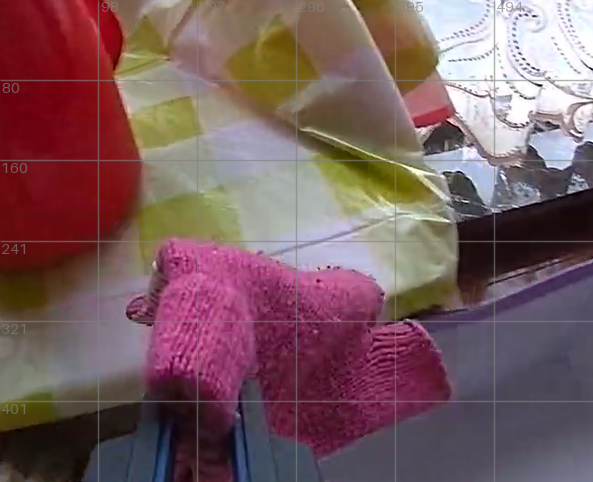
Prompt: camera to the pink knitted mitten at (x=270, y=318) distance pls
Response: 14.1 cm.

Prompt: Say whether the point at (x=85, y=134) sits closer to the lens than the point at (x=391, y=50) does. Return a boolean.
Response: True

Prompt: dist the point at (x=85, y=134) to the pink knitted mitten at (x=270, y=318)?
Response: 17.5 cm.

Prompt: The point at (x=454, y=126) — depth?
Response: 106.0 cm.

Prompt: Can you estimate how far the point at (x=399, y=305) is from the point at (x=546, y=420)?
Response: 18.6 cm.

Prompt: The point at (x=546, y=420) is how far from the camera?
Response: 36.1 cm.

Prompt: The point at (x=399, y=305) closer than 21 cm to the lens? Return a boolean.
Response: False

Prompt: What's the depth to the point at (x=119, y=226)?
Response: 30.9 cm.

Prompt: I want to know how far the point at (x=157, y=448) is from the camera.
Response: 9.1 cm.

